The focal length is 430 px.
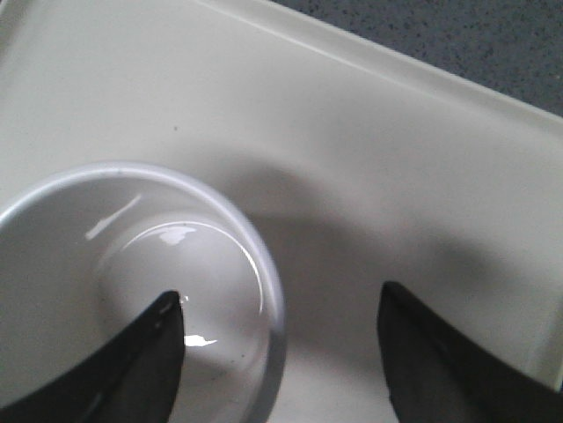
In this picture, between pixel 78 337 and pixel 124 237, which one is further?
pixel 124 237

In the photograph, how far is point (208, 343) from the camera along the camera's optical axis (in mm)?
190

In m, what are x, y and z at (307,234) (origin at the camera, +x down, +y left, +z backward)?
(0.016, -0.013, -0.202)

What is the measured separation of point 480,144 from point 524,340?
9.2cm

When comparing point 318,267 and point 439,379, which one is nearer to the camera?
point 439,379

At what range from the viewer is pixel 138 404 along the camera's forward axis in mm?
80

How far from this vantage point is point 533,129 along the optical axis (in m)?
0.205

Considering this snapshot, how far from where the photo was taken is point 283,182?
0.672 ft

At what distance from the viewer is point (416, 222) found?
0.666 ft

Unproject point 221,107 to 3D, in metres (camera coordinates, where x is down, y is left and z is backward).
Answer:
(-0.045, 0.028, -0.209)

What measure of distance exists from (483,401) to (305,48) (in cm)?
18.2

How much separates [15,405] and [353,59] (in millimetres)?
191

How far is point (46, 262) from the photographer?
0.138 meters

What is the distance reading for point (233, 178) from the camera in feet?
0.672

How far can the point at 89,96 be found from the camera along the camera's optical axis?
21.0 centimetres

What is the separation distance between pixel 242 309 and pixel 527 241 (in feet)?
0.442

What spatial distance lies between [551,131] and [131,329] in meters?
0.201

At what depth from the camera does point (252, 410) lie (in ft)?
0.361

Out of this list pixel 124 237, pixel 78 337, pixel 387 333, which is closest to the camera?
pixel 387 333

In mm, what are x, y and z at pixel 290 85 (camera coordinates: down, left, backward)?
(-56, -6, -211)

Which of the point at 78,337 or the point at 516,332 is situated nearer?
the point at 78,337

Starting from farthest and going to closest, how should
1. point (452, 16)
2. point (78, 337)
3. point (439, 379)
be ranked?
1. point (452, 16)
2. point (78, 337)
3. point (439, 379)
